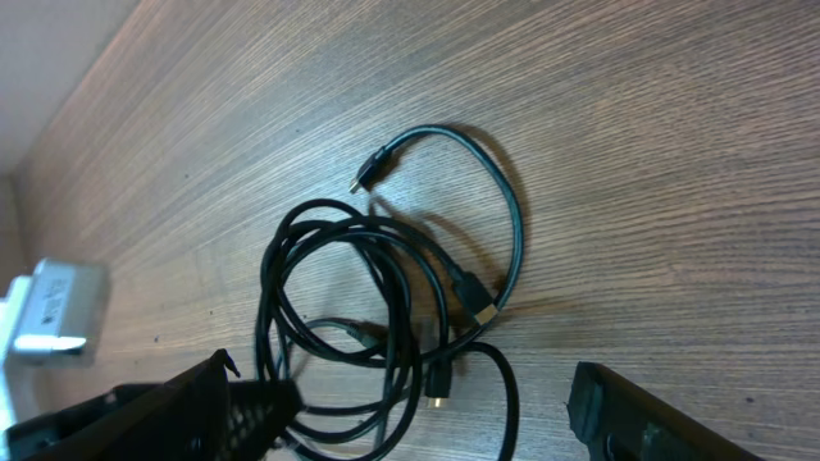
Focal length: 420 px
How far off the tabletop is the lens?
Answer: 218 mm
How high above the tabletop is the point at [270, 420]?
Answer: 104 mm
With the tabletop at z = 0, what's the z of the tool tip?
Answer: 144 mm
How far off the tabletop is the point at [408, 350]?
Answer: 23 mm
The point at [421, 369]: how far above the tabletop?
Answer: 17 mm
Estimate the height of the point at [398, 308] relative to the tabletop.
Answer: 19 mm
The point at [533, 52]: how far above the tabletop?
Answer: 0 mm
